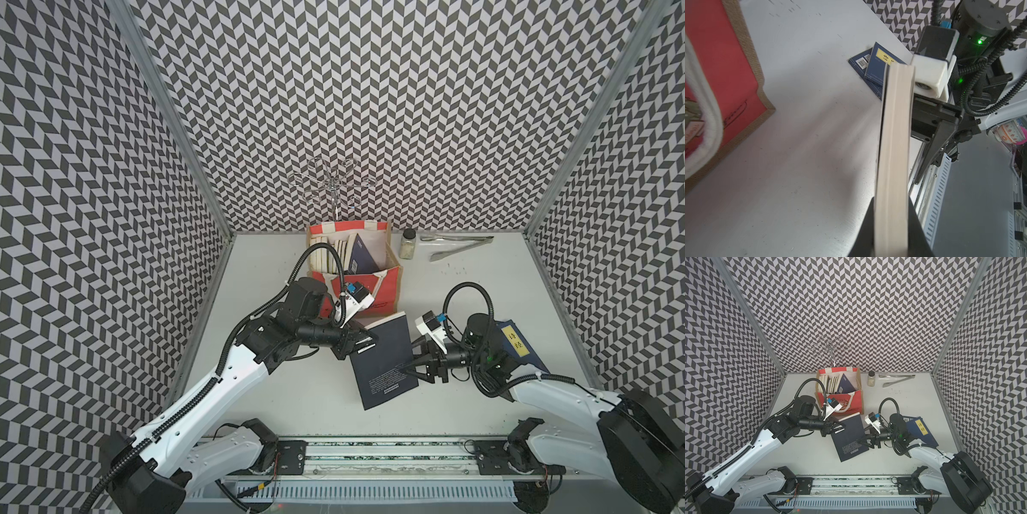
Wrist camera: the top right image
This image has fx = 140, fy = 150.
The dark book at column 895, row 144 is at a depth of 7.0 cm.
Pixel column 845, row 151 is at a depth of 36.4 cm.
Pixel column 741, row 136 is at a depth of 30.2 cm.
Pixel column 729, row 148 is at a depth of 29.2 cm.
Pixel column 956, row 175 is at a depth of 45.5 cm.
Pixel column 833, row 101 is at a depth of 41.0 cm.
